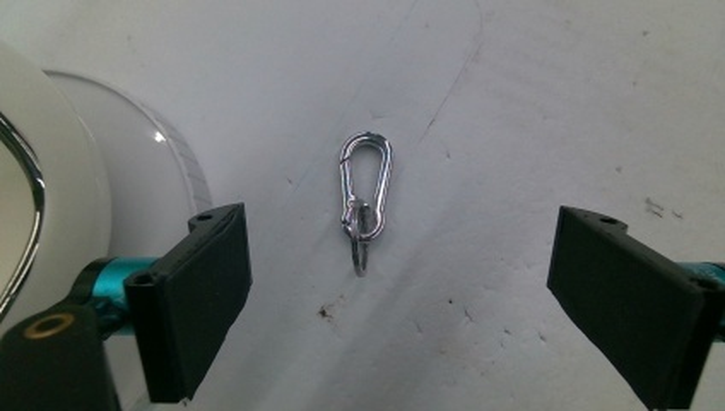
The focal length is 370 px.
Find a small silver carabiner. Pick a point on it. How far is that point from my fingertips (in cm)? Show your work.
Where the fingertips would meet: pixel (394, 230), depth ≈ 11.4 cm
Small silver carabiner: pixel (356, 209), depth ≈ 15.8 cm
Forward = object depth − fingertip depth = 15.8 − 11.4 = 4.4 cm
Right of the fingertips ≈ -1.2 cm
Down from the fingertips ≈ -0.6 cm
Straight-line distance = √(forward² + right² + down²) = √(4.4² + (-1.2)² + (-0.6)²) = 4.6 cm
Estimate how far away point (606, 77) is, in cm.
16.9
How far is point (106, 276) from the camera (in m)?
0.073
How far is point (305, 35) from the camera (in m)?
0.177
